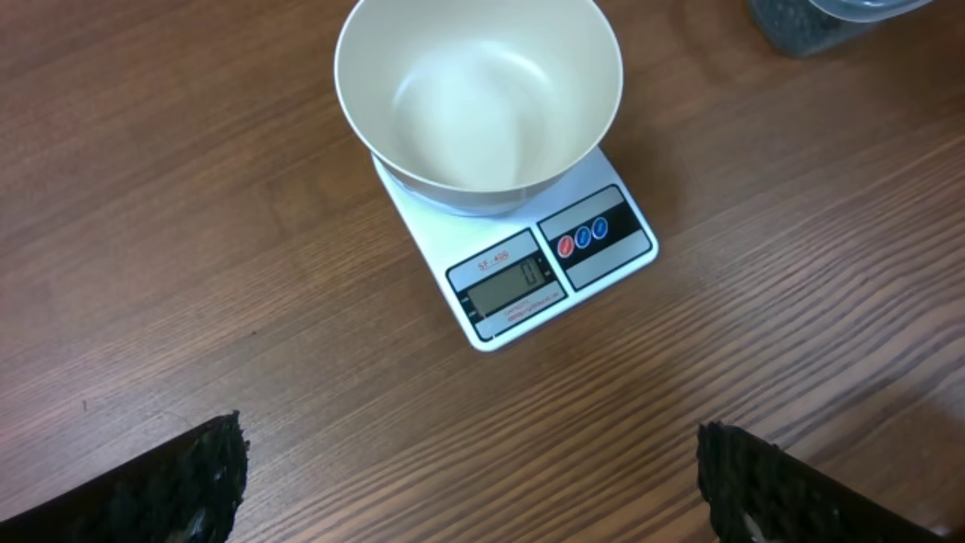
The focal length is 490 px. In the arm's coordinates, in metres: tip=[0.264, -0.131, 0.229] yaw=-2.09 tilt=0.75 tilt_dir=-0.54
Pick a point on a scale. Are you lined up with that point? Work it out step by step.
Scale: at (520, 263)
Spot straight below the gripper: (475, 427)
Error right in the picture ≈ 0.030 m
Error up in the picture ≈ 0.107 m
Picture right, in the arm's axes = (cos(yaw), sin(yaw)) = (cos(-2.09), sin(-2.09)) = (-0.496, -0.868)
Picture up, in the arm's axes = (-sin(yaw), cos(yaw)) = (0.868, -0.496)
Move = error right * picture right + error up * picture up = 0.030 * (-0.496, -0.868) + 0.107 * (0.868, -0.496) = (0.078, -0.079) m
Goal = tip + move = (0.264, -0.131) + (0.078, -0.079) = (0.342, -0.210) m
Length of the move = sqrt(0.078^2 + (-0.079)^2) = 0.111 m
Lined up (within 0.02 m)? 0.111 >= 0.02, so no
